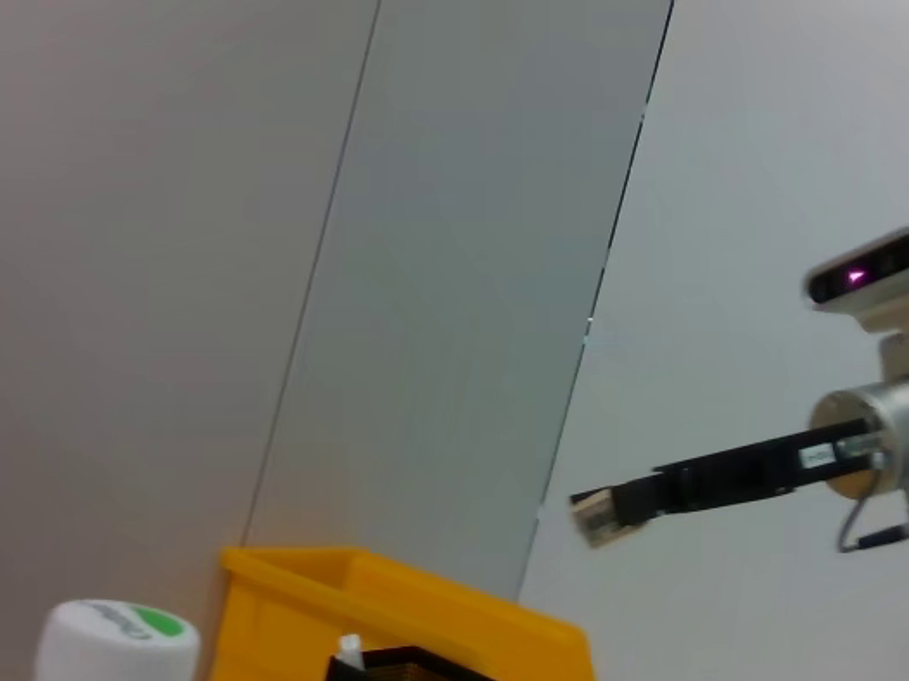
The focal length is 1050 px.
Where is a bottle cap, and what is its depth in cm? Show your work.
Position in the image: (118, 661)
Opposite edges: (40, 648), (191, 678)
Size in the image = √((191 − 40)² + (678 − 648)²) = 154 px
Physical size ≈ 3.1 cm
Distance from the camera = focal length × physical size ÷ size in the image = 1050 × 3.1 ÷ 154 = 21.1 cm
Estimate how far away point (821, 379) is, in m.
0.896
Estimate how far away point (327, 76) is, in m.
0.615
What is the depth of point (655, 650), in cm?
94.0
